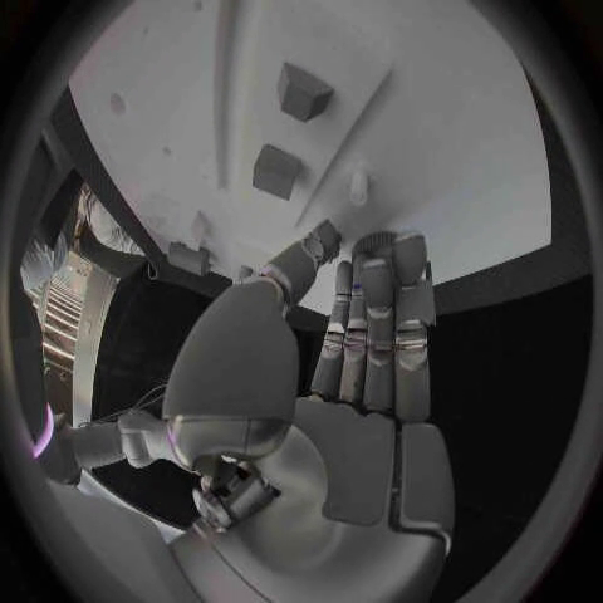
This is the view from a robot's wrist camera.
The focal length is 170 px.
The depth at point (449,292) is 0.17 m.
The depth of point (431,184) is 0.07 m.
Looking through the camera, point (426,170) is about 0.07 m away.
